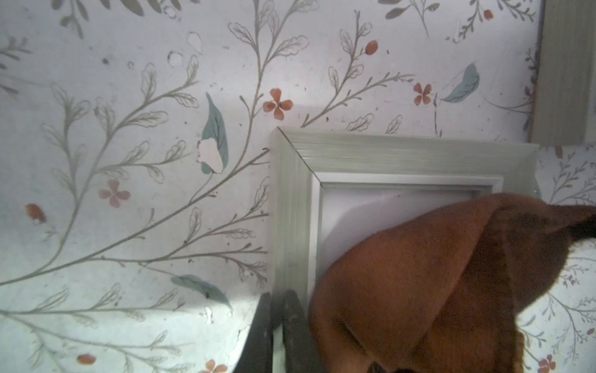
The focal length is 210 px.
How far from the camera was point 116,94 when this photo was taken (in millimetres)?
89

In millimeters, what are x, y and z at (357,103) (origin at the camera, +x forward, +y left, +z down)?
(107, -37, -39)

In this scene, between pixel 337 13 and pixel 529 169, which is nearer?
pixel 337 13

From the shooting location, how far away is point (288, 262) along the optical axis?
0.099 m

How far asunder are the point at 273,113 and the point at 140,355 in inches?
5.16

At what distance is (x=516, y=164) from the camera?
0.390 ft

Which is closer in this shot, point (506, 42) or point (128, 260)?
point (128, 260)

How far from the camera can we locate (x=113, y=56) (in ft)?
0.286

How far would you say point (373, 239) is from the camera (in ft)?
0.341

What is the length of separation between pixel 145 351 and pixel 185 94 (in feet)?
0.393

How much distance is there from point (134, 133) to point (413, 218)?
0.144 meters

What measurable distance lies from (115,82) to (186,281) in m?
0.090

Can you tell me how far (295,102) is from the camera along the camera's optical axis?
10.2 cm

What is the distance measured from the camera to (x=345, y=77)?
10.4cm

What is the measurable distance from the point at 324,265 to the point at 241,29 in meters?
0.113

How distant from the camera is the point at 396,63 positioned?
10.9cm

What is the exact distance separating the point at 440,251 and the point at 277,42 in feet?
0.386

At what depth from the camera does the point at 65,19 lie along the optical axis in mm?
83

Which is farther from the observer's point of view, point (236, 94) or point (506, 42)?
point (506, 42)

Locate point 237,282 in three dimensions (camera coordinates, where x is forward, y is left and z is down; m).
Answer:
(0.107, 0.024, 0.047)

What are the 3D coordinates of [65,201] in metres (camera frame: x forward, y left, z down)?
(0.091, 0.096, 0.007)
